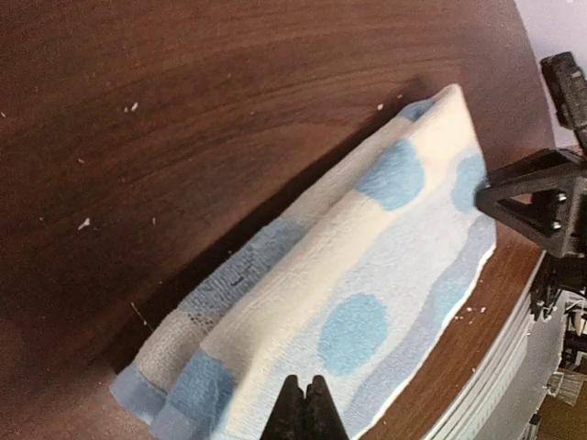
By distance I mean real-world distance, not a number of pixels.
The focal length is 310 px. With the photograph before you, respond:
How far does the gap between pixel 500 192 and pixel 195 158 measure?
0.643 feet

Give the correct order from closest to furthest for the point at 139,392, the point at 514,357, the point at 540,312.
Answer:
the point at 139,392, the point at 514,357, the point at 540,312

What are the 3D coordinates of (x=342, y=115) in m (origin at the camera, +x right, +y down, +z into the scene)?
(0.022, -0.059, 0.153)

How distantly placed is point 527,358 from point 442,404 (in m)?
0.277

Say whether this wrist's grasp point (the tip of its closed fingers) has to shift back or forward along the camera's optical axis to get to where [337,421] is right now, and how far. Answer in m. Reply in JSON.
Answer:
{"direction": "back", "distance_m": 0.027}

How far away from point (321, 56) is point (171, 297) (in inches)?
5.36

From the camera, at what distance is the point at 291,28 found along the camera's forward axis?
0.133 metres

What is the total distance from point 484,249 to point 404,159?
125 mm

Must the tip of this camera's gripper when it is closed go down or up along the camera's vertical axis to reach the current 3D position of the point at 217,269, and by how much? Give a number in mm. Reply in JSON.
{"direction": "up", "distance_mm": 37}

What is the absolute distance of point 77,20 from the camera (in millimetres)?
82

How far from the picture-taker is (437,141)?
0.531 feet

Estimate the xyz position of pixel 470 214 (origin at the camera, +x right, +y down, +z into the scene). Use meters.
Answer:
(0.122, -0.010, 0.201)

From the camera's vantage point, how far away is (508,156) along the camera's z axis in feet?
0.894

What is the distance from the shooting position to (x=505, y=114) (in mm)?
270

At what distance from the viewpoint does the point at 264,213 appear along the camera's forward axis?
134 millimetres

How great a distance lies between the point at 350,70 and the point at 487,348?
0.305 metres

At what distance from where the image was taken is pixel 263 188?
13.3 centimetres

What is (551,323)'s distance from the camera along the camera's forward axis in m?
0.453

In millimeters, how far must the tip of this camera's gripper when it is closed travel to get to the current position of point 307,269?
49

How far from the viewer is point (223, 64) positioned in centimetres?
11.8

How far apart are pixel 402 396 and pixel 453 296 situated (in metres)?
0.084

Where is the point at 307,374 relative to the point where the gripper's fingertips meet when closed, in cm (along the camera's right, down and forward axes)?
(0.2, 1.7, 4.5)

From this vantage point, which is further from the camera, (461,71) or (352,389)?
(461,71)

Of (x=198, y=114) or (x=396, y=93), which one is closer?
(x=198, y=114)

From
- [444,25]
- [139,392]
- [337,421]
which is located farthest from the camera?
[444,25]

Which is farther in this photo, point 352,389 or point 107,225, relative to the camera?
point 352,389

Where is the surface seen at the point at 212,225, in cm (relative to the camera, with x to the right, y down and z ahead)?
(-3.6, -0.1, 12.2)
